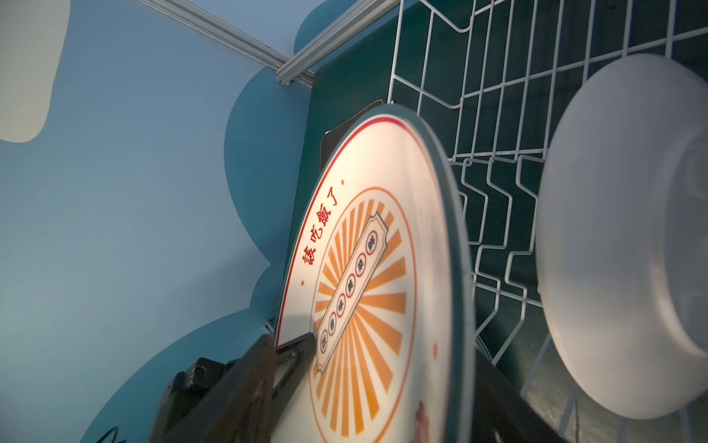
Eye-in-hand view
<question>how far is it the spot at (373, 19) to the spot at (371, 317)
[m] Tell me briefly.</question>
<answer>The Euclidean distance from the spot at (373, 19) to the spot at (371, 317) measures 0.492 metres.</answer>
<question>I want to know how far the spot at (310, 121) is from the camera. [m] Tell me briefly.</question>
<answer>The spot at (310, 121) sits 0.732 metres from the camera.</answer>
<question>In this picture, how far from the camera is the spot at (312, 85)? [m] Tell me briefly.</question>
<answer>The camera is separated from the spot at (312, 85) by 0.753 metres.</answer>
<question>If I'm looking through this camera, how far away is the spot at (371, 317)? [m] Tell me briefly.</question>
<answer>The spot at (371, 317) lies at roughly 0.116 metres from the camera.</answer>
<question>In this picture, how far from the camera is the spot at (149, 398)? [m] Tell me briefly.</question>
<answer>The spot at (149, 398) lies at roughly 0.605 metres from the camera.</answer>
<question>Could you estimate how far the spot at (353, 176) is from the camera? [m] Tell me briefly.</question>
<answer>In camera coordinates, the spot at (353, 176) has a depth of 0.162 metres.</answer>
